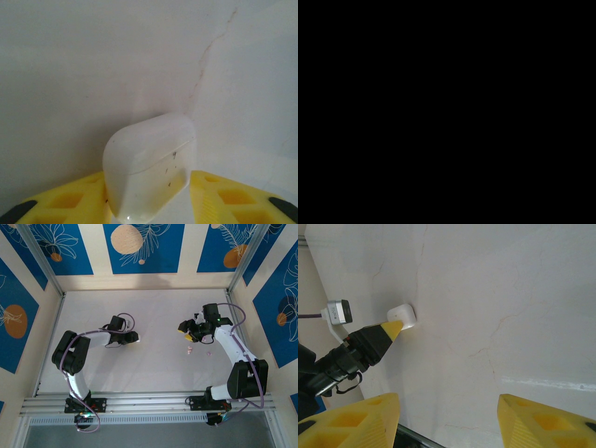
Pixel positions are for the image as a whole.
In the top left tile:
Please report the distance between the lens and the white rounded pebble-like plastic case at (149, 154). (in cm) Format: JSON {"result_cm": 7.2}
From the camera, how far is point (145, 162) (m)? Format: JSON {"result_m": 0.070}
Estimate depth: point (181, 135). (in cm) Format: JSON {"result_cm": 9.1}
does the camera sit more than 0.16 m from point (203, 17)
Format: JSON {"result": false}
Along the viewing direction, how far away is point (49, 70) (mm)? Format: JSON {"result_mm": 76}
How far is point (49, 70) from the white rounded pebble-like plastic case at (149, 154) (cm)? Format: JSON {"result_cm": 5.4}
